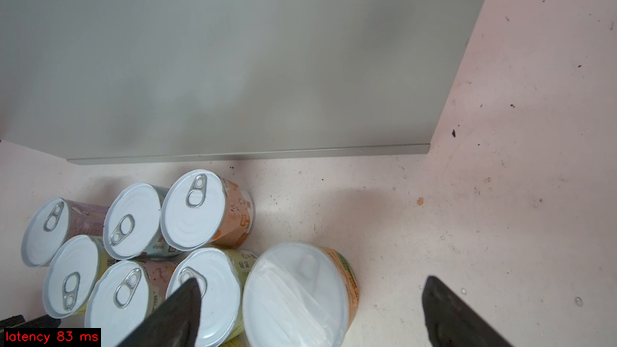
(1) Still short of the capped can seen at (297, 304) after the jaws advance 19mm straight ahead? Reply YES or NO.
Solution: YES
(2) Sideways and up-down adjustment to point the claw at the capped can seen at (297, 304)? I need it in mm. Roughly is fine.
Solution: left: 5, down: 75
